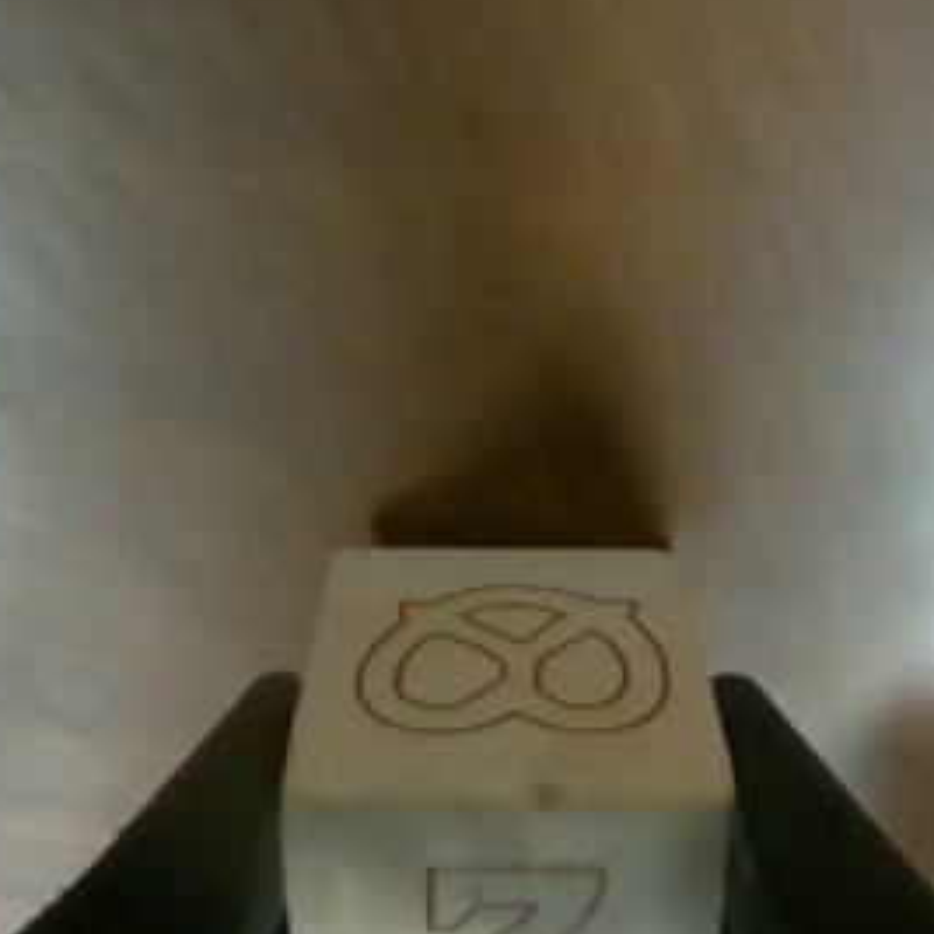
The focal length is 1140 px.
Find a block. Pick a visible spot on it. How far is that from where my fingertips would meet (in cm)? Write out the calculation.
Where the fingertips would meet: pixel (498, 735), depth: about 9.5 cm
Block: pixel (505, 764), depth: about 7.2 cm
Forward = object depth - fingertip depth = 7.2 - 9.5 = -2.3 cm
Right of the fingertips: about 0.0 cm
Down from the fingertips: about -0.7 cm
Straight-line distance = sqrt(forward^2 + right^2 + down^2) = sqrt((-2.3)^2 + 0.0^2 + (-0.7)^2) = 2.4 cm
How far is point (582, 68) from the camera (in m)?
0.078
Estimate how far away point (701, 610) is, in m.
0.104
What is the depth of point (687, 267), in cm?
8.5
